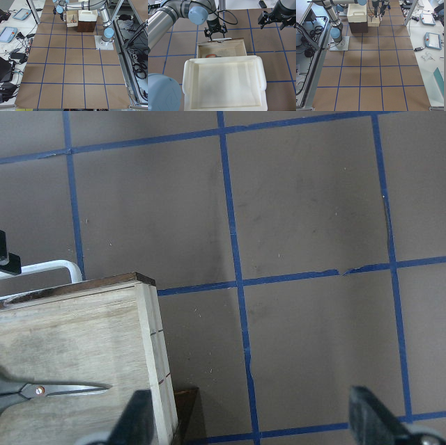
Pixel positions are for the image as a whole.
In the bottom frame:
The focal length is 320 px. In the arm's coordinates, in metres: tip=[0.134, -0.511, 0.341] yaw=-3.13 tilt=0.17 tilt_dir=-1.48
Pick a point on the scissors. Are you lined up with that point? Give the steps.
Scissors: at (49, 389)
Spot straight below the gripper: (238, 329)
Gap right in the picture ≈ -0.216 m
Gap up in the picture ≈ -0.050 m
Picture right, in the arm's axes = (cos(yaw), sin(yaw)) = (cos(-3.13), sin(-3.13)) = (-1.000, -0.012)
Picture up, in the arm's axes = (-sin(yaw), cos(yaw)) = (0.012, -1.000)
Move = gap right × picture right + gap up × picture up = -0.216 × (-1.000, -0.012) + (-0.050) × (0.012, -1.000) = (0.215, 0.053) m
Target = tip + move = (0.134, -0.511) + (0.215, 0.053) = (0.349, -0.458) m
Length of the move = √(0.215² + 0.053²) = 0.221 m
Lined up (within 0.02 m)? 0.221 ≥ 0.02, so no
